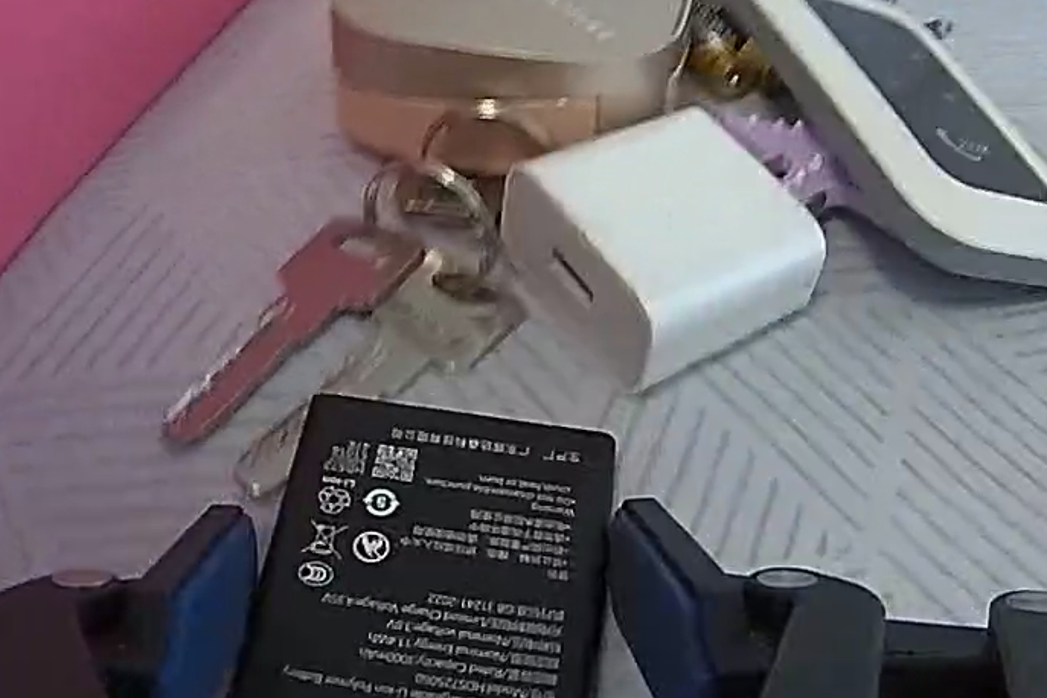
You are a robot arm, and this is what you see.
estimated depth of the rose-gold case @ (520,38) ... 21.4 cm
the white charger block camera distance ... 18.5 cm
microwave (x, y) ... not visible
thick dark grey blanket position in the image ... thick dark grey blanket not found
